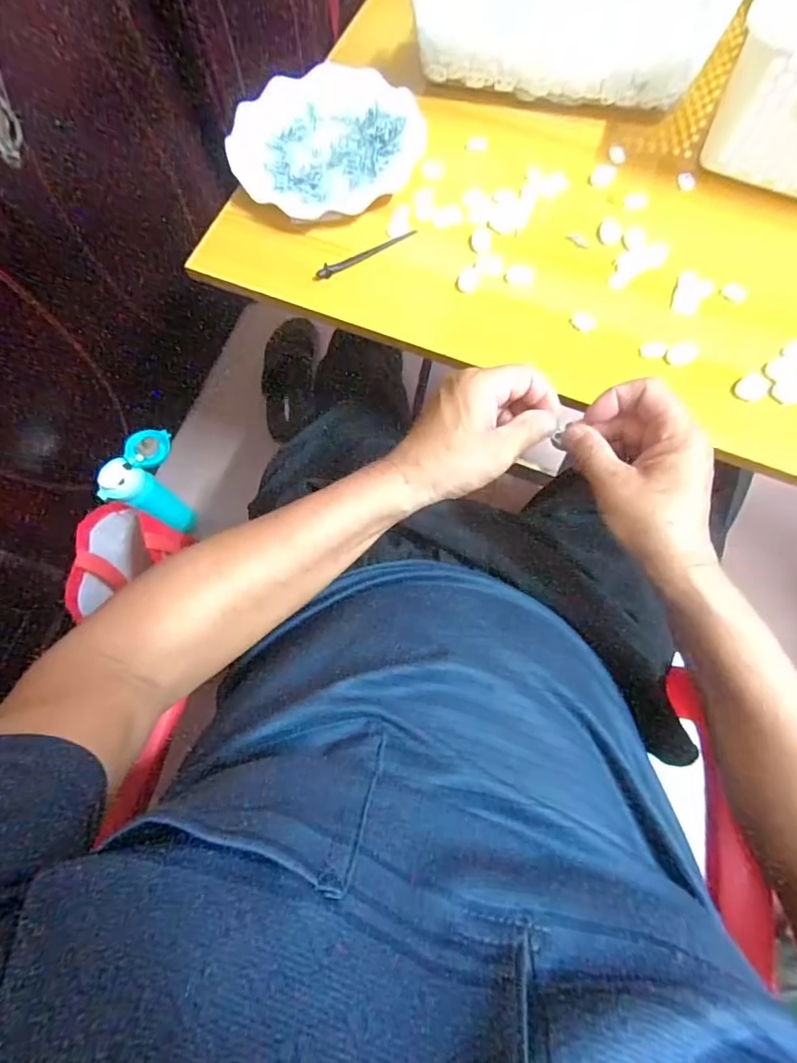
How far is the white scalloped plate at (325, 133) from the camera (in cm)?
52.0
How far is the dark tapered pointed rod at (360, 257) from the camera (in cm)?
48.7
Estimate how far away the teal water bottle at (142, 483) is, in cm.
84.8
